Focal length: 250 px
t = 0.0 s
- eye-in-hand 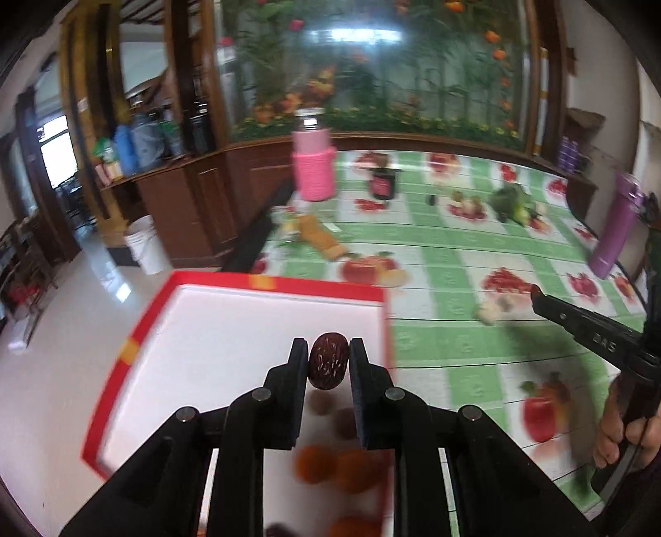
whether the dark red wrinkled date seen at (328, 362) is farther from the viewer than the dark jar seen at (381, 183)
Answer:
no
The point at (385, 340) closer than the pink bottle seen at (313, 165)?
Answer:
yes
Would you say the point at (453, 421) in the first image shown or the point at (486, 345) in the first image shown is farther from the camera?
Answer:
the point at (486, 345) in the first image shown
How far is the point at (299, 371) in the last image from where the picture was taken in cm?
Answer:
~9.4 centimeters
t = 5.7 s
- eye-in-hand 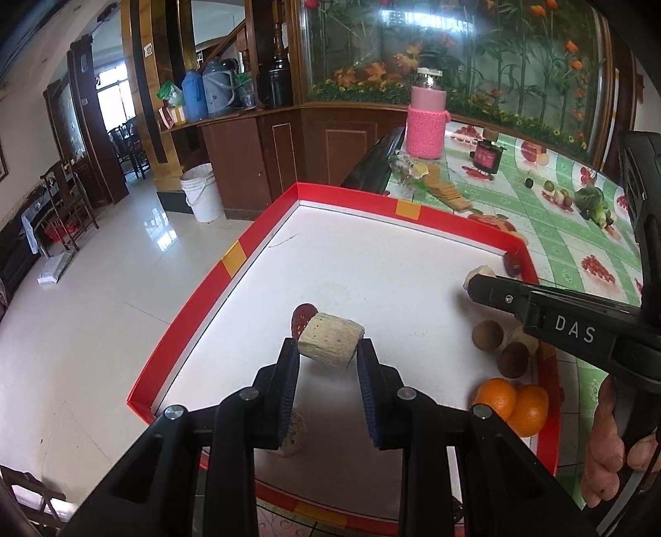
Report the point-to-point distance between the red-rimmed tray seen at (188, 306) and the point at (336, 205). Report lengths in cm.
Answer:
~18.2 centimeters
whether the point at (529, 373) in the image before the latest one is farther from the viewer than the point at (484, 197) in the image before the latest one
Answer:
no
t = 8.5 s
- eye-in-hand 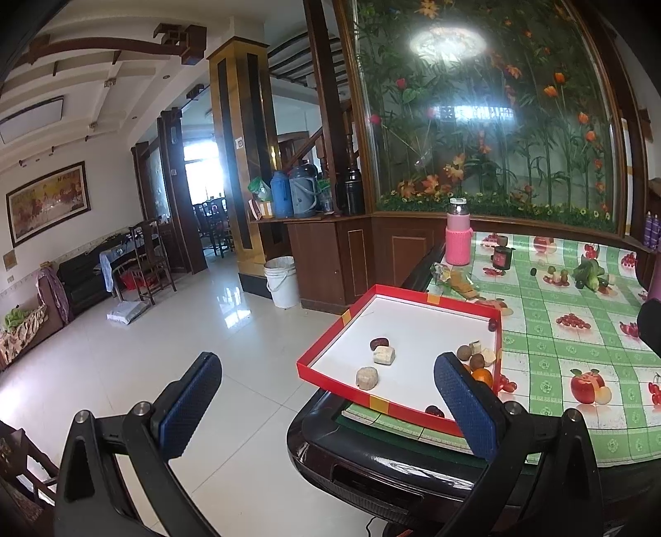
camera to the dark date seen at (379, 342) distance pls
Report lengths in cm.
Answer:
~36.5 centimeters
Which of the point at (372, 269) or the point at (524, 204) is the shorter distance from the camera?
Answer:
the point at (524, 204)
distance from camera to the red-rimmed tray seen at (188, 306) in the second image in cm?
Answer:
~15.2 centimeters
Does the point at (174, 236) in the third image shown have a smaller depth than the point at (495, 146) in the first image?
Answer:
no
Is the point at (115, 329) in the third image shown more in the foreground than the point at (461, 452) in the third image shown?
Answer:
no
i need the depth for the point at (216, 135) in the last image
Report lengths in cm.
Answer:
~194.3 centimeters
